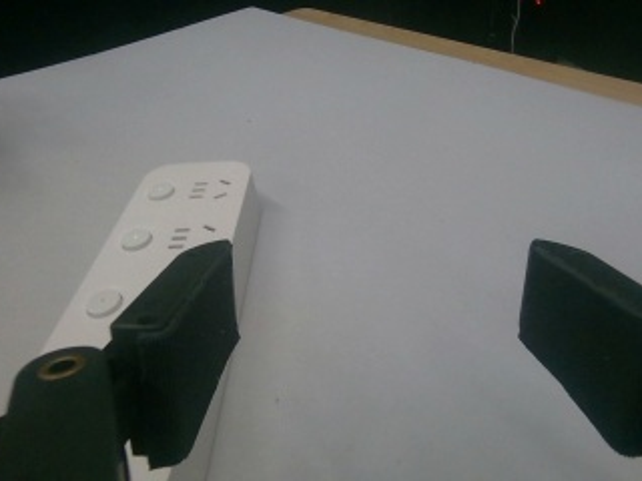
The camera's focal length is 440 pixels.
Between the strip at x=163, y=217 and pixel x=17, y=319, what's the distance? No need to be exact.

0.09 m

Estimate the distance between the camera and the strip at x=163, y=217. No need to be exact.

0.24 m

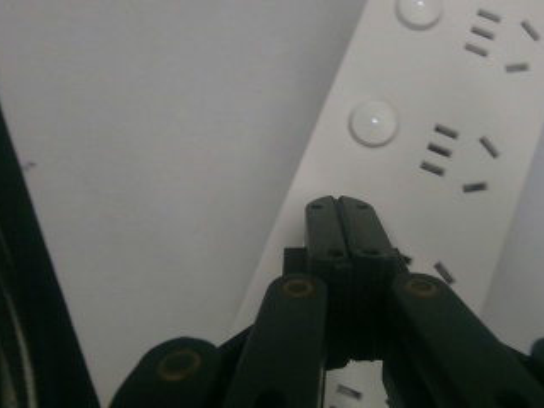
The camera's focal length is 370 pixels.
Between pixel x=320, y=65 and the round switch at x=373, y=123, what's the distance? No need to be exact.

0.05 m

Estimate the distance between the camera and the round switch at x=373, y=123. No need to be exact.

0.11 m

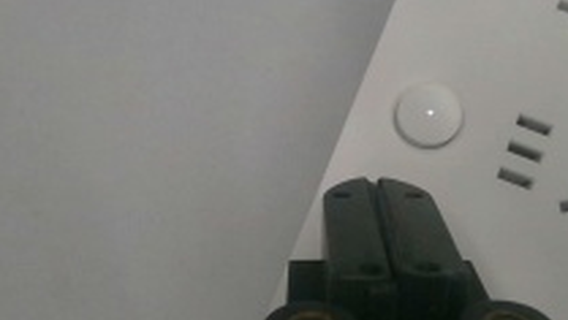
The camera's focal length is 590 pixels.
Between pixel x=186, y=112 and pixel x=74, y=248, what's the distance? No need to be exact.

0.05 m

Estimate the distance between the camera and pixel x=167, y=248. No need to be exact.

0.16 m

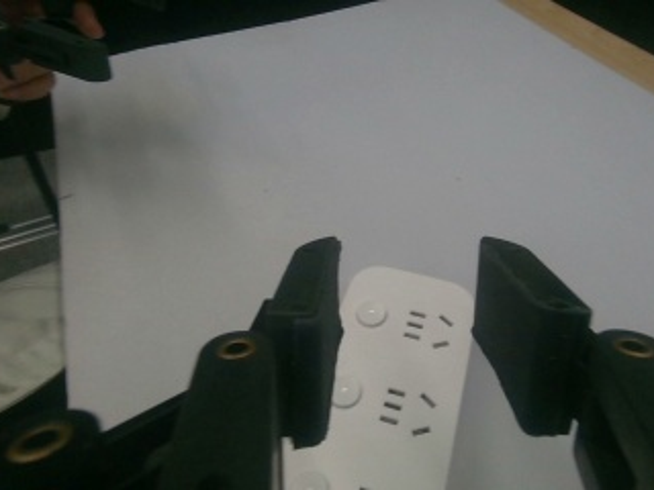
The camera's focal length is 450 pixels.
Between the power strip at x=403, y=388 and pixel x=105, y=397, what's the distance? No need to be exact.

0.15 m

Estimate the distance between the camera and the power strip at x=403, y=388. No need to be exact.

0.20 m

